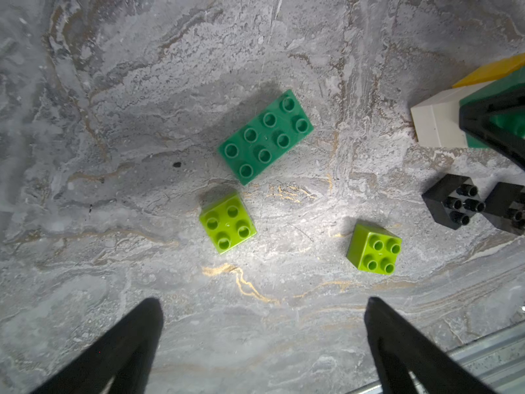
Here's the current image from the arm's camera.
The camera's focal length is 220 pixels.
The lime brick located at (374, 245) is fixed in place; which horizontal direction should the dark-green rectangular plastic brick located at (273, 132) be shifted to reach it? right
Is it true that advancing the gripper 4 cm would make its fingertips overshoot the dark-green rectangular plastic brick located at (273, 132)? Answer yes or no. no
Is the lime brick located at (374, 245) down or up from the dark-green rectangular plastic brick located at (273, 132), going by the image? down
